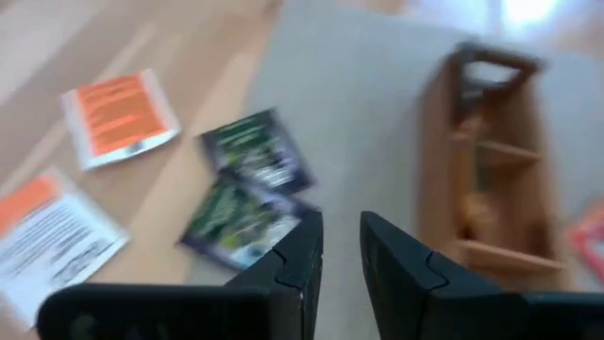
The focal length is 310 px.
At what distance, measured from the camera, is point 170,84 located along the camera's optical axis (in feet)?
0.863

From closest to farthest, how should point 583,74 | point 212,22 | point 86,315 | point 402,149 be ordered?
point 86,315, point 402,149, point 212,22, point 583,74

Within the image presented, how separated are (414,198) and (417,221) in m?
0.020

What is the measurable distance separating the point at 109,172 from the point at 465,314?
23.6 centimetres

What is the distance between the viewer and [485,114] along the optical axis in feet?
0.940

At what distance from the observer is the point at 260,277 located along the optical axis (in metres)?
0.061

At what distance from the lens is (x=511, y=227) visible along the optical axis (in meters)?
0.222

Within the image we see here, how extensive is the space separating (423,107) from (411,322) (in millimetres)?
245

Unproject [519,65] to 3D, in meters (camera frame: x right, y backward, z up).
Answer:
(0.174, -0.245, 0.087)

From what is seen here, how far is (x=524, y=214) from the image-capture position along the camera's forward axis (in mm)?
215

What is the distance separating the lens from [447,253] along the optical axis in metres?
0.181

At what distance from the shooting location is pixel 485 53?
24.6 centimetres

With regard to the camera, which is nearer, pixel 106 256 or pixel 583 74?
pixel 106 256

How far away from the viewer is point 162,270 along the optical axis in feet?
0.619

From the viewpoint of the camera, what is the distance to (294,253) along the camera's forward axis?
72mm

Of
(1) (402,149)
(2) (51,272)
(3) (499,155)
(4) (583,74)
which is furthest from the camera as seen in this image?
(4) (583,74)

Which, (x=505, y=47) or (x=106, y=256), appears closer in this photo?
(x=106, y=256)

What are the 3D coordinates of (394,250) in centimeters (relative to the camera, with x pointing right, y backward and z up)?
(2.2, -7.4, -1.9)

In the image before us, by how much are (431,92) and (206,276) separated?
230 millimetres

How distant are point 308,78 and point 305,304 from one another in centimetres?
25.7

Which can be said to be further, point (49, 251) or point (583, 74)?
point (583, 74)

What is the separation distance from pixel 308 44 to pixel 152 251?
240 millimetres

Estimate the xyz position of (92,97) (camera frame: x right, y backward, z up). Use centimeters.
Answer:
(-17.1, -24.3, 6.1)
